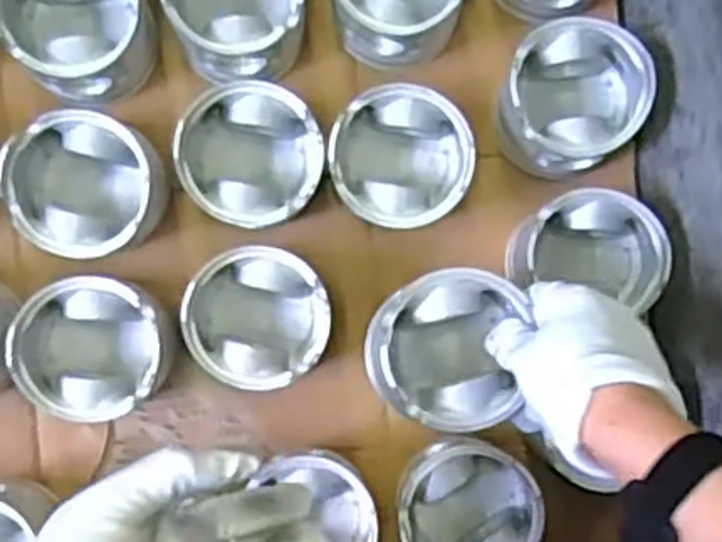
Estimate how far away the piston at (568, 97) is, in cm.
69.3
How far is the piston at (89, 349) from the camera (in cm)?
66.8
